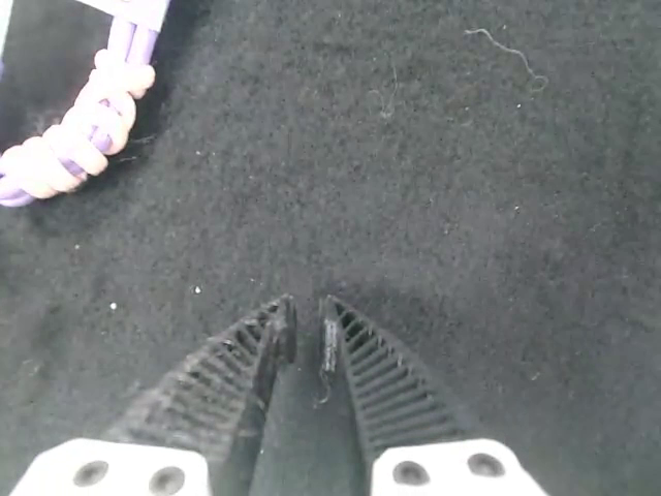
- Estimate how far from the lens the knotted strap at (x=89, y=135) is.
- Somewhere near 147 mm.
- Estimate how far from the lens the point at (x=523, y=440) is.
- Somewhere near 146 mm.
- Estimate how far from the lens the point at (x=628, y=110) is.
- Somewhere near 153 mm.
- Estimate how far from the lens the point at (x=106, y=371) is.
- Somewhere near 154 mm.
- Estimate how far from the lens the point at (x=183, y=235) is.
- Somewhere near 156 mm.
- Estimate how far from the lens the point at (x=320, y=152) is.
- Somewhere near 156 mm.
- What's the camera depth reading for the point at (x=165, y=206)?
- 157 mm from the camera.
- Depth reading at the point at (x=132, y=61)?
- Estimated at 151 mm.
